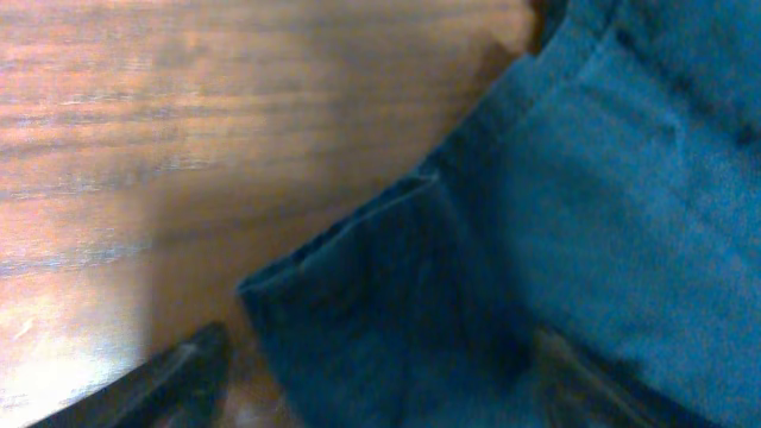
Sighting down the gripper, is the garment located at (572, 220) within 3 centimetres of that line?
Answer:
no
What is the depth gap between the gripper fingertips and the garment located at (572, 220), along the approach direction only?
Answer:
0.032 metres
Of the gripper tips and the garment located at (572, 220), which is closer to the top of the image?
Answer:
the garment located at (572, 220)
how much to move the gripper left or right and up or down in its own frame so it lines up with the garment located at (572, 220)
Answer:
0.058 metres to the right, then 0.021 metres up
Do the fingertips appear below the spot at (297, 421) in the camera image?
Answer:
no
